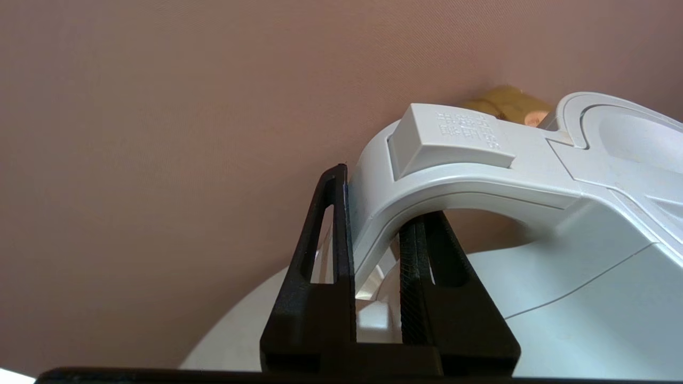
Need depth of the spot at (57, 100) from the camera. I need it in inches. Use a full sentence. From the look of it, the spot at (57, 100) is 10.9 inches from the camera.
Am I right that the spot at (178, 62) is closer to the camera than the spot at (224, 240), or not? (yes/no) Yes
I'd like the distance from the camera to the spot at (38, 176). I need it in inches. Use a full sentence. The spot at (38, 176) appears at a camera distance of 12.4 inches.
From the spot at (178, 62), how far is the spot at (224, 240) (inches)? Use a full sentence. Measured point to point, the spot at (178, 62) and the spot at (224, 240) are 8.7 inches apart.
